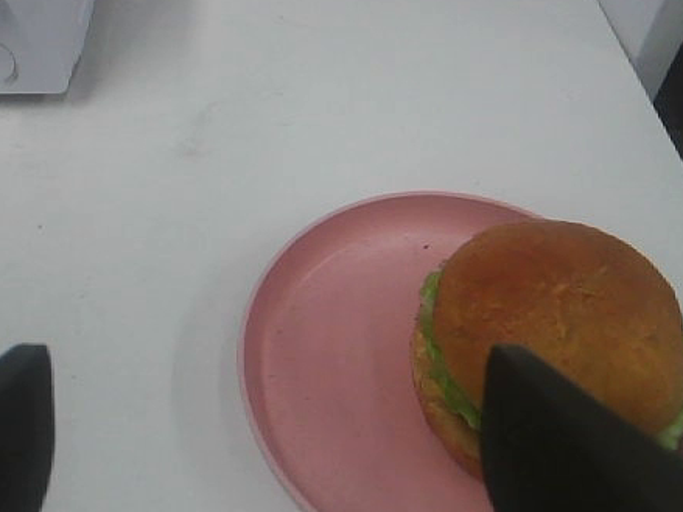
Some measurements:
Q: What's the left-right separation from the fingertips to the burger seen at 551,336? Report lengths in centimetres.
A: Right by 10.9 cm.
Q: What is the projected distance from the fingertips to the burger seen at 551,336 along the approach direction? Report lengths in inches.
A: 6.0 in.
